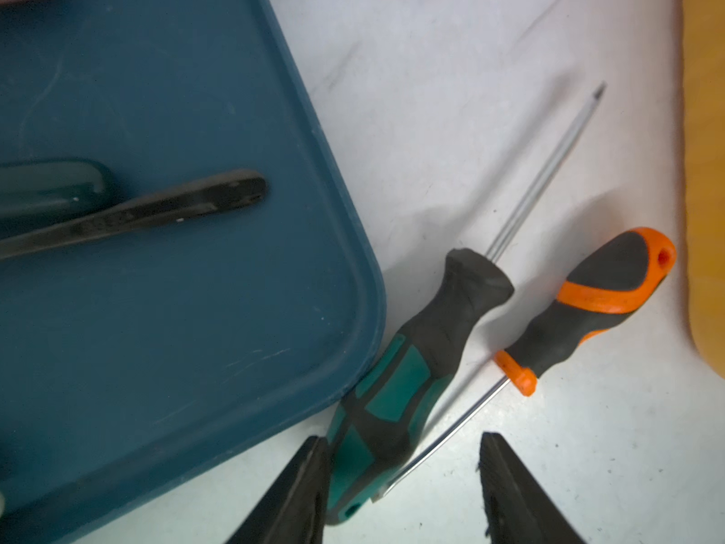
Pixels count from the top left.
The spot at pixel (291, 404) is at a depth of 4 inches.
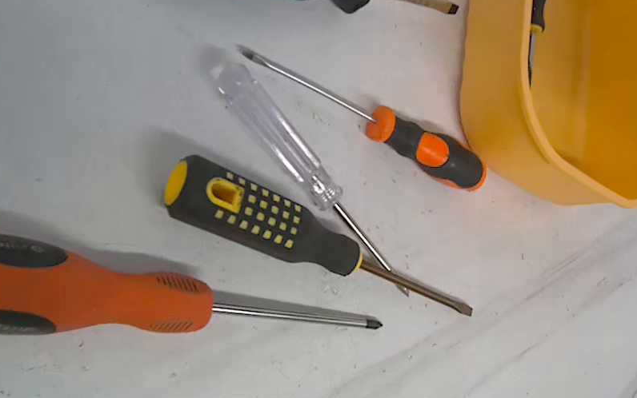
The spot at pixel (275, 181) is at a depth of 11 inches.
